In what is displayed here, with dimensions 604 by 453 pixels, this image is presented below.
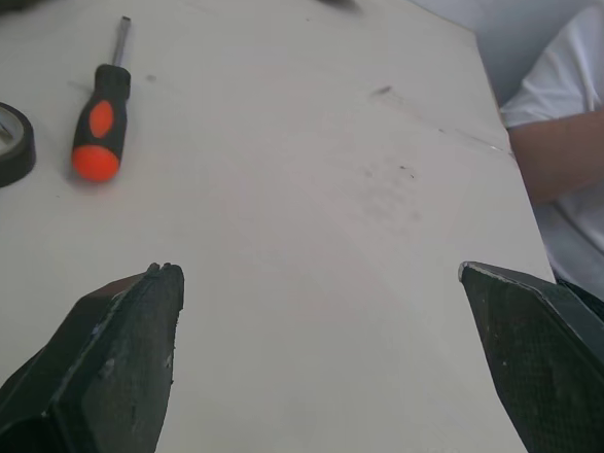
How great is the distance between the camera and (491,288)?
8.9 cm

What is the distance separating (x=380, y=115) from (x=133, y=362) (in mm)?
337

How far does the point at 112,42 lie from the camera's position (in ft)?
0.934

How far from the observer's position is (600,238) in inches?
22.60

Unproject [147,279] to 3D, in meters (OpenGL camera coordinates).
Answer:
(-0.031, -0.010, -0.080)

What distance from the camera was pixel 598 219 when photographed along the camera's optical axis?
57.3 centimetres

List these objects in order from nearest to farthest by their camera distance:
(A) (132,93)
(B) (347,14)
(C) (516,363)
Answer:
(C) (516,363) < (A) (132,93) < (B) (347,14)

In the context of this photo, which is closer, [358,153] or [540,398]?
[540,398]

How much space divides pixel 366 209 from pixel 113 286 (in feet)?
0.690

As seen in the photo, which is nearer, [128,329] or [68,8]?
[128,329]

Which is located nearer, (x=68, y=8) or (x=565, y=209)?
(x=68, y=8)

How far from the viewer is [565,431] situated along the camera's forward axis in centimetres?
6.5

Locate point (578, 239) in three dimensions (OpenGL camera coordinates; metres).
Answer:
(0.405, -0.019, -0.596)

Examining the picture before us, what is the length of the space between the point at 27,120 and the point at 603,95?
2.164 ft

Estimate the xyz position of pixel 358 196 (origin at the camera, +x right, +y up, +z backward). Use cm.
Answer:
(3.8, 2.1, -27.7)

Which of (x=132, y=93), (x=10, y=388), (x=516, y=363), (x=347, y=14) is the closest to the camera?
(x=10, y=388)

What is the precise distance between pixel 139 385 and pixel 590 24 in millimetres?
728

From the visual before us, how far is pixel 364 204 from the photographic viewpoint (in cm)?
27.3

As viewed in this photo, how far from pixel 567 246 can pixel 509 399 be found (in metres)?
0.627

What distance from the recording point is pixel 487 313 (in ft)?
0.297

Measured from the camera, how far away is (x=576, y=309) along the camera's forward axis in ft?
0.225

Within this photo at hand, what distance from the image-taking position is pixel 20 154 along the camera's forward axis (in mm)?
186

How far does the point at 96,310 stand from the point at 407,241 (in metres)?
0.222
